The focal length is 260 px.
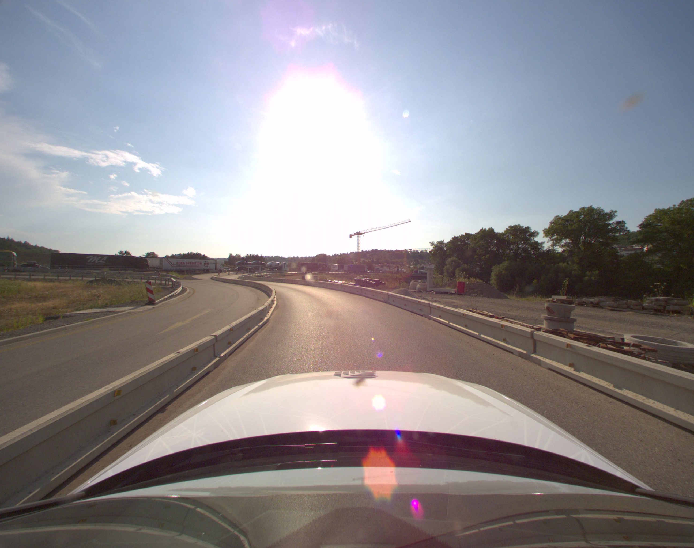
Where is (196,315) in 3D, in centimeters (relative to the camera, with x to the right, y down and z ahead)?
(-601, 165, 1008)

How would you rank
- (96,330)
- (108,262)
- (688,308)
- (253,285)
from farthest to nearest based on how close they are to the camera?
(108,262) > (253,285) > (688,308) > (96,330)

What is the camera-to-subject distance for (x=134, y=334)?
6.92m

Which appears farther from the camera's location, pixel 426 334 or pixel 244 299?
pixel 244 299

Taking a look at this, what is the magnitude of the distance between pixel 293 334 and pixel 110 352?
145 inches

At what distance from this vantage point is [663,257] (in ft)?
243

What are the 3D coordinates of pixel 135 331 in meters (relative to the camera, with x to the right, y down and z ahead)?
(-6.11, 1.63, 7.32)

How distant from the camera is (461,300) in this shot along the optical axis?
1493 cm

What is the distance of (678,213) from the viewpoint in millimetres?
70609

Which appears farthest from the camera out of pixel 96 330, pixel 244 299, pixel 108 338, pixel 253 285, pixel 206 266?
pixel 206 266

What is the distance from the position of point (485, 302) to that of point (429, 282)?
31.4 feet

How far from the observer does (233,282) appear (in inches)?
1311

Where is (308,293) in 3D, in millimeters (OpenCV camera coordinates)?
(-3072, 1485, 18251)

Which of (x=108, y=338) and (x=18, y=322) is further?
(x=18, y=322)

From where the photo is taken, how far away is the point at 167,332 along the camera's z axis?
7023 millimetres

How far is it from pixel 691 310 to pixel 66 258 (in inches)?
3452

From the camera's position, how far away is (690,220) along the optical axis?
67619 mm

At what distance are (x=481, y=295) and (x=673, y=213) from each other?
95.5 m

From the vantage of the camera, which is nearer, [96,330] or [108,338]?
[108,338]

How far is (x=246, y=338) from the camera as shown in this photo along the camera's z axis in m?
6.02

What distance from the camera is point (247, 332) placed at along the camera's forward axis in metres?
6.31

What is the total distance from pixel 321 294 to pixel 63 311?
1273 centimetres

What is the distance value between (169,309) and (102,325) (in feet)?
12.8
